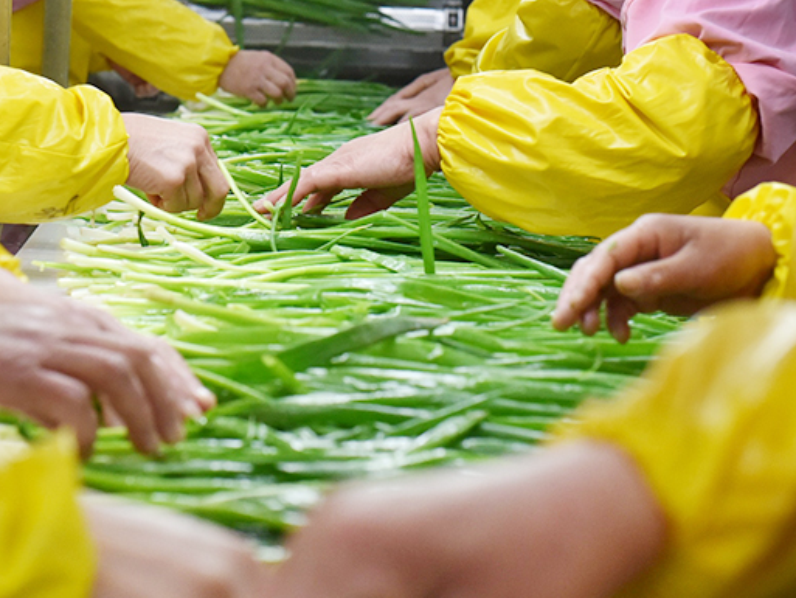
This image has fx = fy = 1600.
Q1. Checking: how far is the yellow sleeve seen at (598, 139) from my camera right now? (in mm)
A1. 1315 mm

